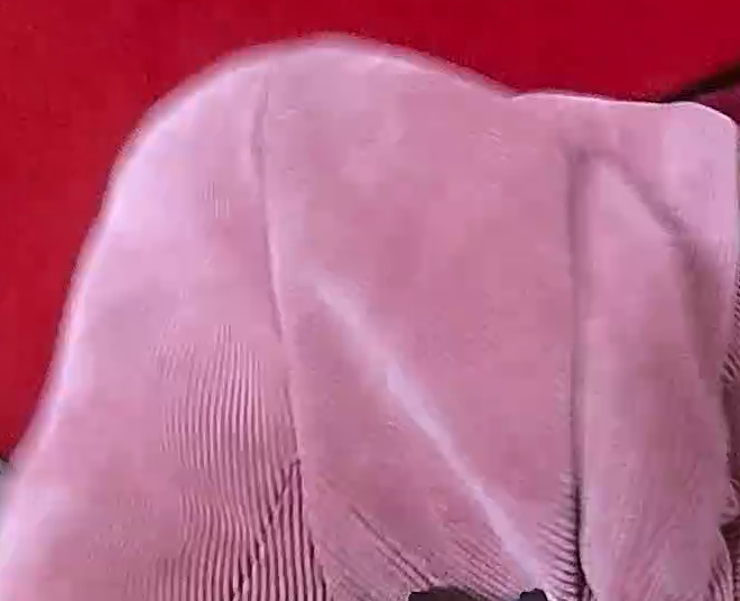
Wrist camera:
The camera's distance to pixel (583, 15) is greater than its distance to pixel (305, 347) by one hundred twenty millimetres.
Comparing pixel (702, 231) and pixel (219, 515), the more distant object is pixel (702, 231).
From the look of it, pixel (527, 174) is one hundred sixty-four millimetres from the camera.
The nearer to the camera, of pixel (339, 430) and pixel (717, 206), is pixel (339, 430).
Straight-line distance, pixel (219, 515) to pixel (717, 206): one hundred thirty-eight millimetres.
Straight-line distance, pixel (702, 231) to pixel (527, 174): forty-five millimetres.
